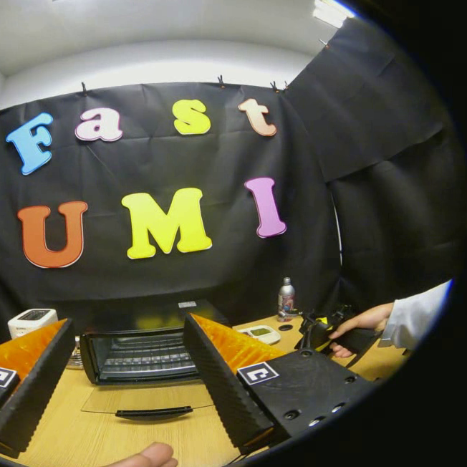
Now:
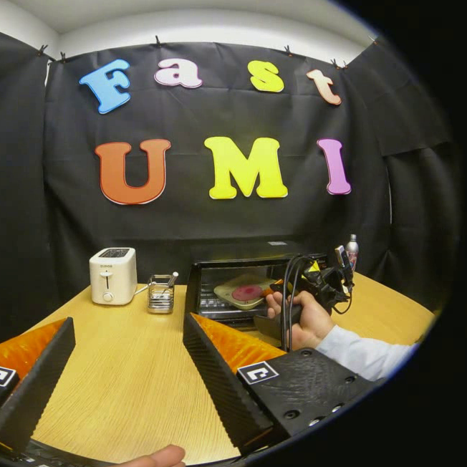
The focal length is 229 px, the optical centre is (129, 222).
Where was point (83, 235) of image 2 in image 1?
[12, 295]
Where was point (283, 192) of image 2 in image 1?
[206, 244]
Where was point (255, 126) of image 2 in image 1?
[176, 176]
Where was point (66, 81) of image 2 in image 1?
out of view
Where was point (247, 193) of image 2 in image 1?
[167, 250]
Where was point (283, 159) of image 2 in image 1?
[207, 208]
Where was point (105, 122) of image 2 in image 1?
[28, 183]
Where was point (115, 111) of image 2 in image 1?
[37, 172]
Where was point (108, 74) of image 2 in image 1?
[32, 131]
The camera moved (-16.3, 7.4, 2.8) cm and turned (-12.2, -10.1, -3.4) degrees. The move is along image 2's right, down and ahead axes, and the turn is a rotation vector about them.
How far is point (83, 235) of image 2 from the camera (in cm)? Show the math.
Same point in image 1: (12, 295)
Lens distortion: too large to triangulate
Depth ≈ 94.7 cm
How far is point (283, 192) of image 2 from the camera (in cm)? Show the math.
Same point in image 1: (206, 244)
Lens distortion: too large to triangulate
Depth ≈ 75.5 cm
